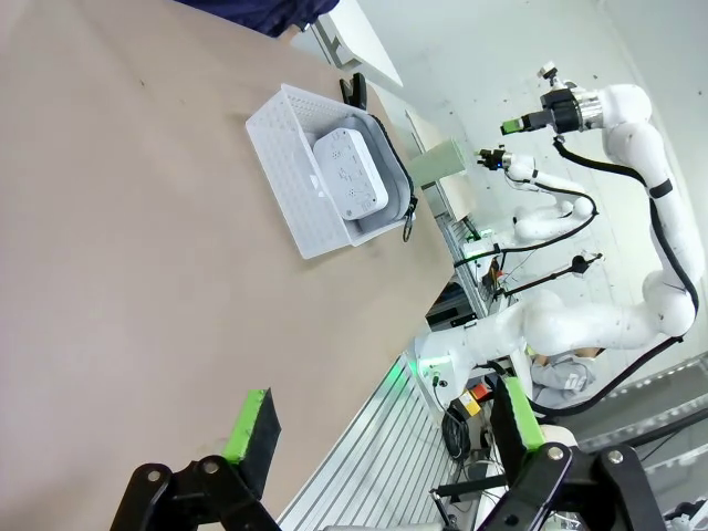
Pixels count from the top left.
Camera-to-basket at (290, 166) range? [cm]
46.0 centimeters
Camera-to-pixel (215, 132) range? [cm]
42.2 centimeters
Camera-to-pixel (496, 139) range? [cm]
330.5 centimeters
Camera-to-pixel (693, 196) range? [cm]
258.5 centimeters
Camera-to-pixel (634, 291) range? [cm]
304.3 centimeters
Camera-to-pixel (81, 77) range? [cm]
27.2 centimeters
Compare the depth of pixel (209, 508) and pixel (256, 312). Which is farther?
Pixel (256, 312)
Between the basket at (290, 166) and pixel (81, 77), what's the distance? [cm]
25.9 centimeters
